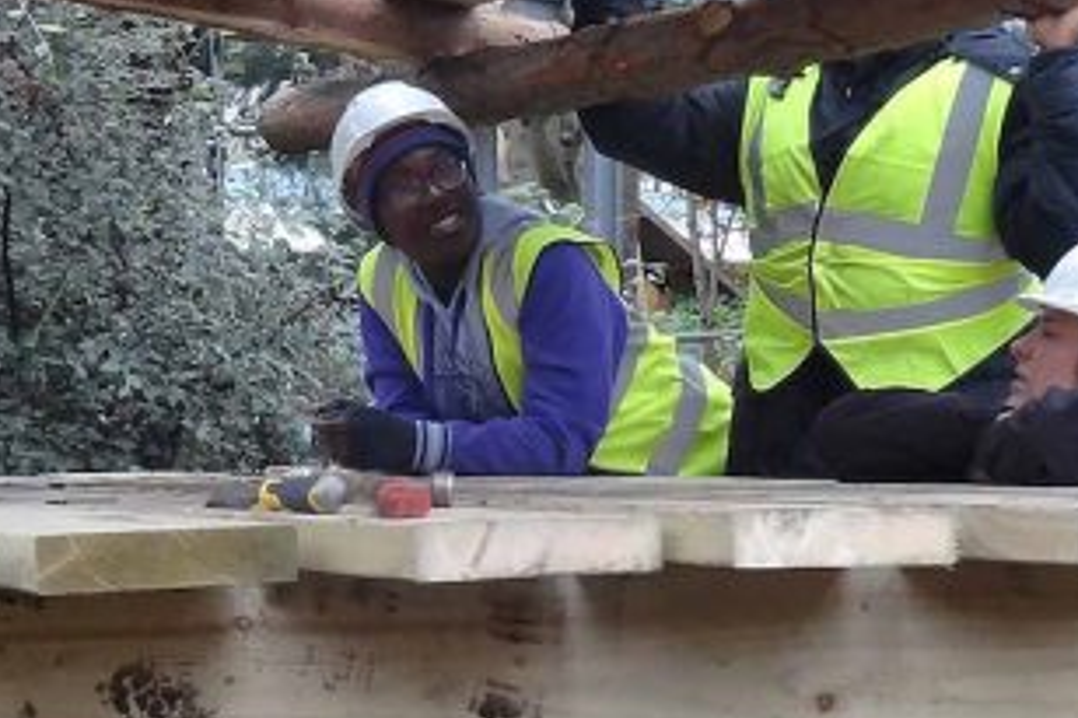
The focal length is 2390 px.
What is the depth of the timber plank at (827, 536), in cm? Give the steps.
Edges: (662, 536), (958, 540)
True size ≈ 28.1 cm
Size in the image = √((958 - 662)² + (540 - 536)²) = 296 px
Distance from the camera = focal length · true size / size in the image = 2390 · 28.1 / 296 = 226.9 cm
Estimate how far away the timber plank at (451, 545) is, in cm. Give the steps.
Edges: (294, 545), (663, 545)
True size ≈ 33.9 cm
Size in the image = 663 - 294 = 369 px
Distance from the camera = focal length · true size / size in the image = 2390 · 33.9 / 369 = 219.6 cm
